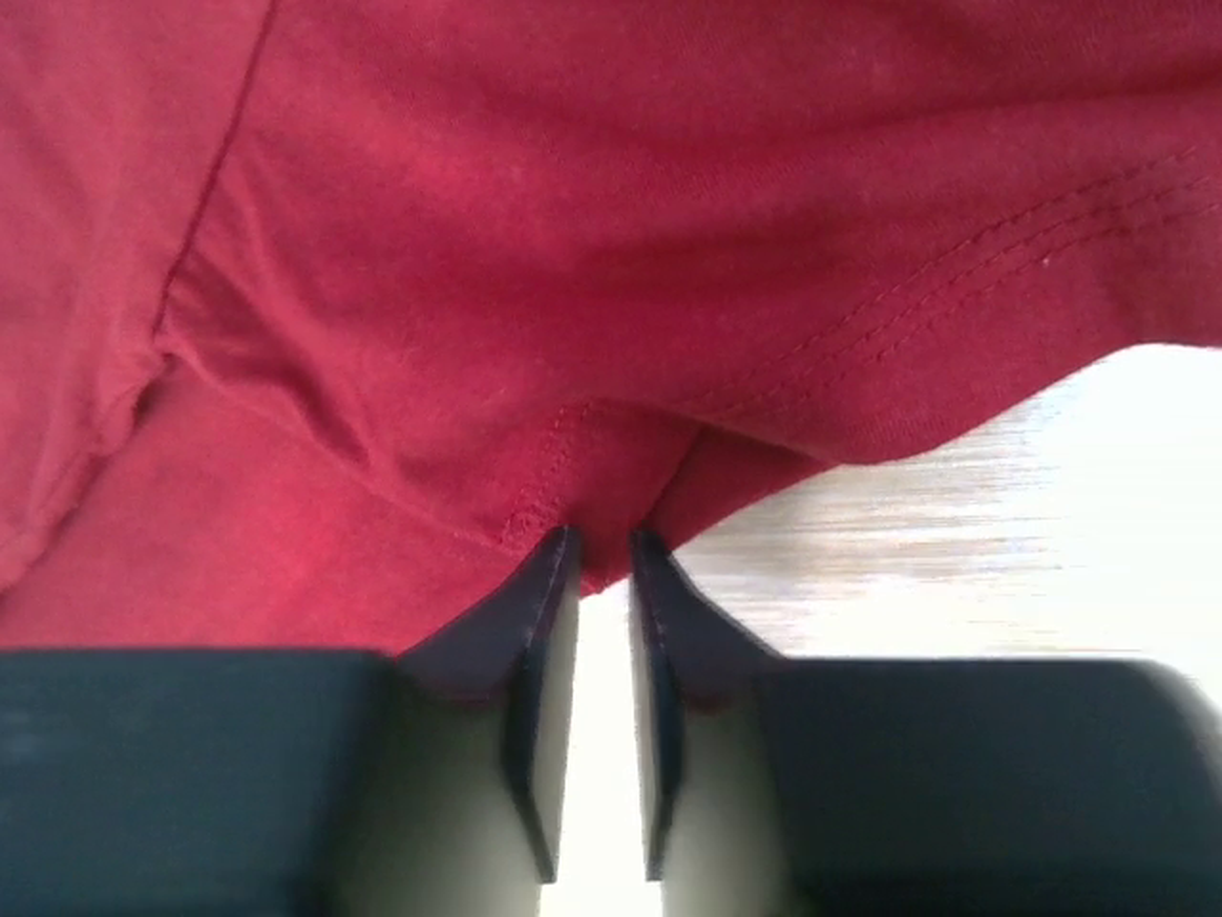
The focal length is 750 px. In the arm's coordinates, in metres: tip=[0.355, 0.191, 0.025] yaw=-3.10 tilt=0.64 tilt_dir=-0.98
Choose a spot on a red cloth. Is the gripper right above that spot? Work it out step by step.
Red cloth: at (384, 287)
Spot straight below the gripper: (599, 547)
Error right in the image ≈ -0.047 m
Error up in the image ≈ 0.049 m
Image right, in the arm's axes = (cos(yaw), sin(yaw)) = (cos(-3.10), sin(-3.10)) = (-0.999, -0.042)
Image up, in the arm's axes = (-sin(yaw), cos(yaw)) = (0.042, -0.999)
Move = error right × image right + error up × image up = -0.047 × (-0.999, -0.042) + 0.049 × (0.042, -0.999) = (0.049, -0.047) m
Target = tip + move = (0.355, 0.191) + (0.049, -0.047) = (0.404, 0.144) m
Length of the move = √(0.049² + (-0.047)²) = 0.068 m
Lined up (within 0.02 m)? 0.068 ≥ 0.02, so no
